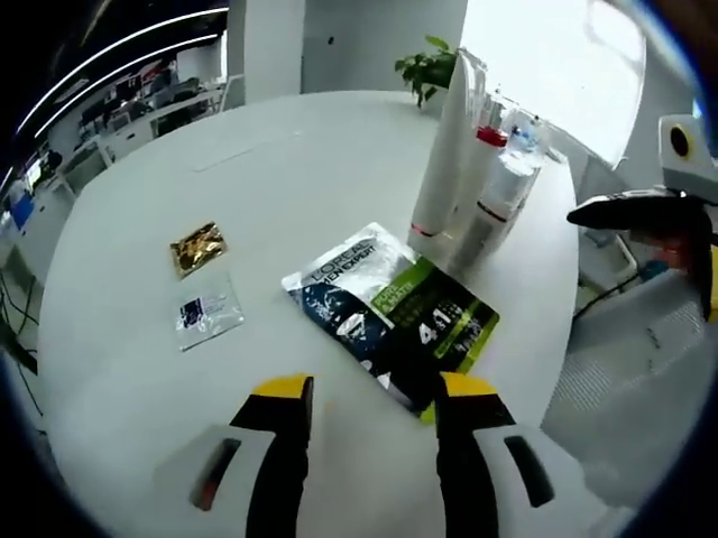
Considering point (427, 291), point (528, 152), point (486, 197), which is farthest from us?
point (528, 152)

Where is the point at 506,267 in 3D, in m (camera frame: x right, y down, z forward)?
(0.162, -0.002, 0.238)

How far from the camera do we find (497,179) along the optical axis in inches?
5.47

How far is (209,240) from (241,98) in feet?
8.773

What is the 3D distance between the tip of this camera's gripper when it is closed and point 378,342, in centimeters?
4.5

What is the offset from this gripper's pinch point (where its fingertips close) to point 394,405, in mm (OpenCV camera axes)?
(22, 41, 17)

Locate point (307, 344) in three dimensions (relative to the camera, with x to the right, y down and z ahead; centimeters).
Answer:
(-4.1, 5.5, 16.4)

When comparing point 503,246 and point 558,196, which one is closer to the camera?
point 503,246

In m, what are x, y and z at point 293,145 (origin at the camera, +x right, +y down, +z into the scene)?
(-0.136, -0.237, 0.396)

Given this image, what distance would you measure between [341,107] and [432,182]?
69.9cm

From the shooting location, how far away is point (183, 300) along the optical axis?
169 millimetres

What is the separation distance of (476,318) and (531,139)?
0.937 meters

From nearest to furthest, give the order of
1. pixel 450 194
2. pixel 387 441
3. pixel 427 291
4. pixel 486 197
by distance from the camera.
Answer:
1. pixel 387 441
2. pixel 486 197
3. pixel 450 194
4. pixel 427 291

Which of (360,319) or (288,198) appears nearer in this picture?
(360,319)

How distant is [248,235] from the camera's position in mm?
228

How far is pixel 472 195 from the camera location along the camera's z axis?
205 mm

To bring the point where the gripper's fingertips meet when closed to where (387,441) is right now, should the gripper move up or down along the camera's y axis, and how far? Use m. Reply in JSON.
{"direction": "down", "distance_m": 0.061}

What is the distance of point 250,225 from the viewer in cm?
23.8

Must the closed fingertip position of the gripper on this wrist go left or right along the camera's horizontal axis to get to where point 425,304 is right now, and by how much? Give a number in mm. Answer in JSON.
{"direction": "right", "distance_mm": 53}

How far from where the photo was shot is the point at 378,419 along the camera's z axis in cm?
13.4

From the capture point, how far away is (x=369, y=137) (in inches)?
17.78

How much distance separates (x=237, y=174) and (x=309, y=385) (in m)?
0.344

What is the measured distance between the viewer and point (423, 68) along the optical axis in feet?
2.074

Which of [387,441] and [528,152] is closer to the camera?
[387,441]

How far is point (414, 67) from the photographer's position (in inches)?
25.93

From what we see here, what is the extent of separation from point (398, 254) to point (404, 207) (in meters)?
0.089

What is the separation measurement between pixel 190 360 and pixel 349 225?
0.662ft
